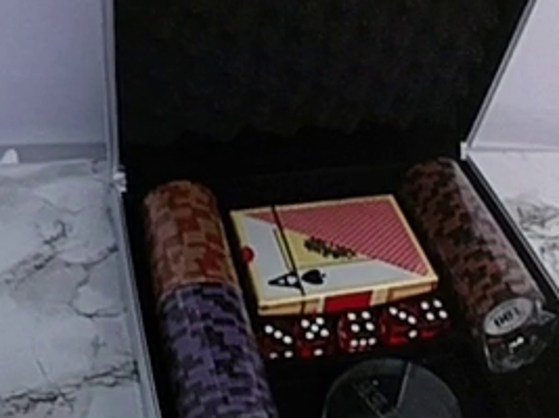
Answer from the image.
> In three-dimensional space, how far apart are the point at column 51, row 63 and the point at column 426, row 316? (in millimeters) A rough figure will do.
267
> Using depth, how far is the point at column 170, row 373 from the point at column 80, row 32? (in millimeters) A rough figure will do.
225
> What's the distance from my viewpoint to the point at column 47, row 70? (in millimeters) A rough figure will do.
416
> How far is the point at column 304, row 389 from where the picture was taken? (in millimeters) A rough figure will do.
298
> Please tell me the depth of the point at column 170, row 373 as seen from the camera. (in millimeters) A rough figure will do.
278
